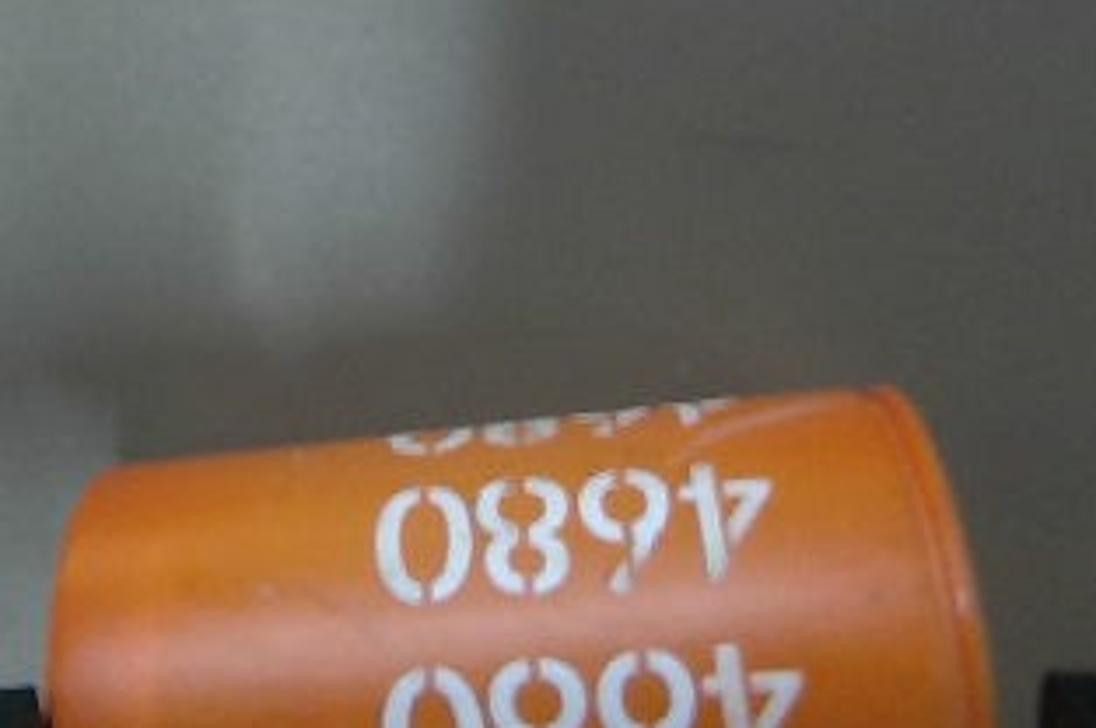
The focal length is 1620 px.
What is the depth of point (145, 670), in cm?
13.8
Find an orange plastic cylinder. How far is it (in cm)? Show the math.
Pixel: (639, 663)
Edge pixels: (50, 716), (981, 634)
Size in the image = √((981 − 50)² + (716 − 634)²) = 935 px
Actual size ≈ 7.8 cm
Depth = focal length × actual size ÷ size in the image = 1620 × 7.8 ÷ 935 = 13.5 cm
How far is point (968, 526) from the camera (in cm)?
17.7
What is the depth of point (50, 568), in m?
0.18
